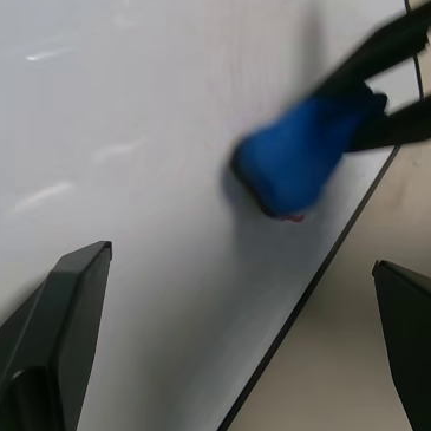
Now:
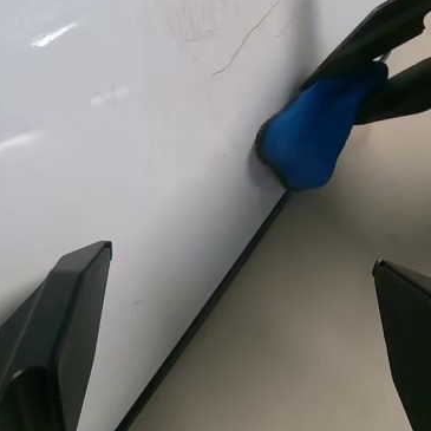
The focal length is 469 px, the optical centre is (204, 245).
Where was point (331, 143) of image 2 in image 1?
moved
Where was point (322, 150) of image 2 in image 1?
moved
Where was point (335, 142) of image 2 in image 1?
moved
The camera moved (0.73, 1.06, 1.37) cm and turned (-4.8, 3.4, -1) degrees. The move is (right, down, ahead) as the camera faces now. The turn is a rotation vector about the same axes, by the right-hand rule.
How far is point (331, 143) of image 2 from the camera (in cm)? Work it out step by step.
In image 1: it moved, so can't triangulate
Depth ≈ 21.4 cm
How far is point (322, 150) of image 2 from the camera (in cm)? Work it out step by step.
In image 1: it moved, so can't triangulate
Depth ≈ 21.2 cm
